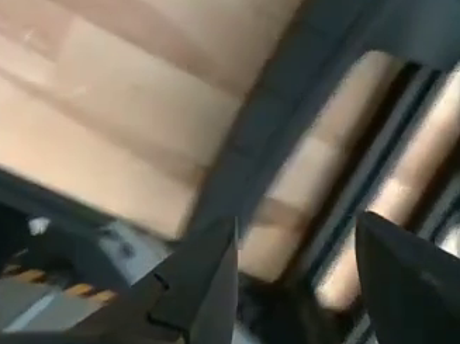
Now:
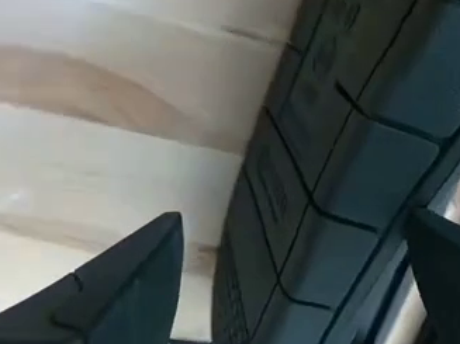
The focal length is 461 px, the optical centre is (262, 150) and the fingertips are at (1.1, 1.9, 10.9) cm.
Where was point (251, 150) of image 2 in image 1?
[249, 102]
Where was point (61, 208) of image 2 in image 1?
[107, 106]
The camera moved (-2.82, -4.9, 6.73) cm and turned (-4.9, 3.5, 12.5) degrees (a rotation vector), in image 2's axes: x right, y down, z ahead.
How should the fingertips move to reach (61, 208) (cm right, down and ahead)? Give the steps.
In image 1: (107, 106)
Lens distortion: small
Without the rotation = (107, 106) rotated by (4.9, -3.5, -12.5) degrees = (63, 104)
Disparity in y = 104 - 208 = -104 px
Pixels from centre = 104 - 150 = -46 px
Depth = (focal length * move down - pixels from centre * move ahead) / disparity = (461 * (-4.9) - (-46) * 6.73) / (-104) = (-2258.9 - (-309.58)) / (-104) = -1949.32 / (-104) = 18.7 cm
Right of the camera = (x - centre x) * depth / focal length = (61 - 262) * 18.7 / 461 = -8.2 cm
Down from the camera = (y - centre y) * depth / focal length = (208 - 150) * 18.7 / 461 = 2.4 cm
Offset = (right, down, depth) - fingertips = (-8.2, 2.4, 18.7) - (1.1, 1.9, 10.9) = (-9.3, 0.5, 7.8) cm
Between the fingers? no
